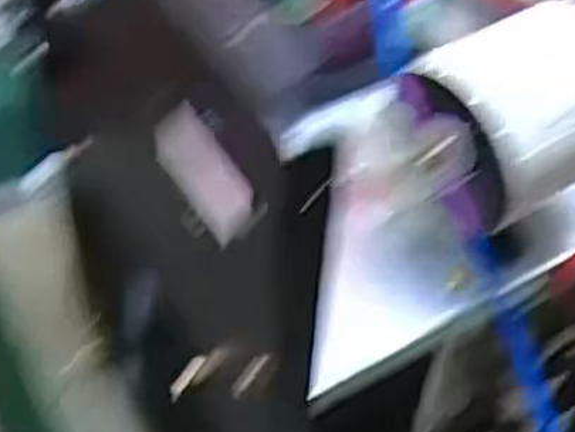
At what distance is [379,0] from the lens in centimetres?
49.2

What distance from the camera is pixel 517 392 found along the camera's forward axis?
23.45 inches

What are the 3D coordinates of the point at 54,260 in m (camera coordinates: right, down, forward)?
(-0.195, 0.037, 0.745)

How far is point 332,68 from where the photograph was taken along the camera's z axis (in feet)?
1.622

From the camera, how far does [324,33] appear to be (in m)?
0.490

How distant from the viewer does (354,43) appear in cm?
48.9

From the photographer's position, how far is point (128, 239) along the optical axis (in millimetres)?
538

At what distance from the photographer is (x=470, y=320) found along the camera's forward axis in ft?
1.305

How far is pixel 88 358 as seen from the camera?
0.718m

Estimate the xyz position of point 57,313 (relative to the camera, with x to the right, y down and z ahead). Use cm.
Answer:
(-19.3, 8.1, 74.8)

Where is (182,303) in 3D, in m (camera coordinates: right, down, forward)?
(-0.063, 0.052, 0.541)

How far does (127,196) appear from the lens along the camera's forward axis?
526 millimetres
